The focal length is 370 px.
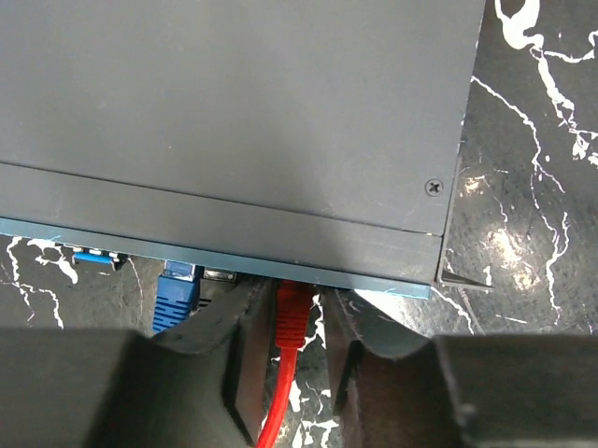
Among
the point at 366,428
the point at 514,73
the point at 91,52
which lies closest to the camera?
the point at 366,428

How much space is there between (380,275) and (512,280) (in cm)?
8.5

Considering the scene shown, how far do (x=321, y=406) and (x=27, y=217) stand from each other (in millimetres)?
130

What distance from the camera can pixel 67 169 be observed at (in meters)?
0.104

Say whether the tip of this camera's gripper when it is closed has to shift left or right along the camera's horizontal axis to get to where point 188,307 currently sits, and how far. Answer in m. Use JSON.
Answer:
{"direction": "left", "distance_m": 0.038}

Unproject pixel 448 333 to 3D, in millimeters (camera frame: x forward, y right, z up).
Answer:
(158, 65, -46)

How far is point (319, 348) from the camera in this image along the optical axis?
0.509 feet

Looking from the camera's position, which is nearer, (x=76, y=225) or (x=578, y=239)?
(x=76, y=225)

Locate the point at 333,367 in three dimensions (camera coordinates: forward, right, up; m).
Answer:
(0.103, 0.009, -0.039)

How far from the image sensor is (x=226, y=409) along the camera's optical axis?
0.063 m

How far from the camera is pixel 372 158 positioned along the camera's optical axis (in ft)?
0.354

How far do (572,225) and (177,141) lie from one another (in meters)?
0.167

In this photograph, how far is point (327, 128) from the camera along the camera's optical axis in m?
0.107

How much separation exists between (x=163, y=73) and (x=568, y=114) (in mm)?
165

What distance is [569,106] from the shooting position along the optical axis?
15.7 centimetres

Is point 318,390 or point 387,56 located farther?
point 318,390

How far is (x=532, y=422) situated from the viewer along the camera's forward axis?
3.0 centimetres

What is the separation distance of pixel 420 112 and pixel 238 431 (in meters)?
0.097

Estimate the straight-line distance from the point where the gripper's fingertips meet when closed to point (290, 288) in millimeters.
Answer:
17

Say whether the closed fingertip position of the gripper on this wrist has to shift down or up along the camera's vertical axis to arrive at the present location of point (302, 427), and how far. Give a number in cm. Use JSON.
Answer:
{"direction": "down", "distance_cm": 6.7}

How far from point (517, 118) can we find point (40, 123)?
17.7 cm

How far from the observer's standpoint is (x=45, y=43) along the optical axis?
10.2cm

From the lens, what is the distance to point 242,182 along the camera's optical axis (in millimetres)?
107

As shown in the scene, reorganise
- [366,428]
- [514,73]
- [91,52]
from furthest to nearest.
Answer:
[514,73], [91,52], [366,428]

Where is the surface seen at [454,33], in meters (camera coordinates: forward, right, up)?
(0.106, 0.046, 0.057)

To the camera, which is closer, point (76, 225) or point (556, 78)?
point (76, 225)

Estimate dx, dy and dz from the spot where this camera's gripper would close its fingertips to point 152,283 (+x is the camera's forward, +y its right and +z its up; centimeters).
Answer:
(0.0, -5.9, -0.4)
